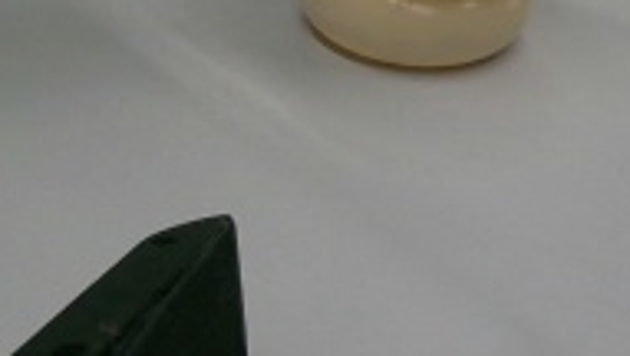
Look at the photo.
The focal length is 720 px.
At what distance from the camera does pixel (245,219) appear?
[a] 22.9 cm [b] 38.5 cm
[a]
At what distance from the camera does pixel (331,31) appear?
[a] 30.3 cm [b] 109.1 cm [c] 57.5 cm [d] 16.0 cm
[a]
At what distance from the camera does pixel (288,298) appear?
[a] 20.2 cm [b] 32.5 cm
[a]
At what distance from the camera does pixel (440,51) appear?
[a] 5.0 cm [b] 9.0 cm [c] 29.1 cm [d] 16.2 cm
[c]
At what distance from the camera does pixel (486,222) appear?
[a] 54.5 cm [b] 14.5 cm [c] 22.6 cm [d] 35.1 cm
[c]
